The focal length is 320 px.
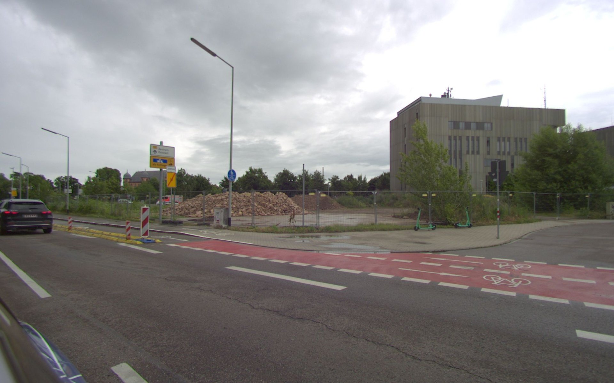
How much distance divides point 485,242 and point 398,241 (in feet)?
10.2

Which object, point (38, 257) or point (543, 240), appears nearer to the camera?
point (38, 257)

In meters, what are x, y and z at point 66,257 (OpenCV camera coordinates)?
(-6.07, 1.68, 8.23)

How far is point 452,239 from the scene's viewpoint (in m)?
12.9

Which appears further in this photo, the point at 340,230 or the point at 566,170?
the point at 566,170

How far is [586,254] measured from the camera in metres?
8.94

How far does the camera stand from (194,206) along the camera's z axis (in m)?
30.2

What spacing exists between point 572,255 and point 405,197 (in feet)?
155

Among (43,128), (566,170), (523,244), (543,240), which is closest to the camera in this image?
(523,244)

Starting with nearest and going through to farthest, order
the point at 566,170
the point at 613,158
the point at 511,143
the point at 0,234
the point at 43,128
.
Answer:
the point at 0,234
the point at 613,158
the point at 566,170
the point at 43,128
the point at 511,143

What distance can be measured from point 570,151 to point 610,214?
7.21 m

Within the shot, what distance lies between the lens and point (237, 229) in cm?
1577

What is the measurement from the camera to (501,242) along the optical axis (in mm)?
12092

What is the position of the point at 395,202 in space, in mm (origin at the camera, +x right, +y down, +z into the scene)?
(16411, 2049, 56315)

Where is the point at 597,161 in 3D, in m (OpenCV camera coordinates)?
(25.93, -2.52, 27.97)

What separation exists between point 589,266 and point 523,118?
3439 inches

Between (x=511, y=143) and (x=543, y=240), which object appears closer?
(x=543, y=240)

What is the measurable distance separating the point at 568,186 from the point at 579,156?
280cm

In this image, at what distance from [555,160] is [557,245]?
79.2 feet

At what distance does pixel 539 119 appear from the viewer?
7842 centimetres

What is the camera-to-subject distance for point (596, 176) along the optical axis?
27.0 m

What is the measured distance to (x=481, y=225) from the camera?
18487 mm

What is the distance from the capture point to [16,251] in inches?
352
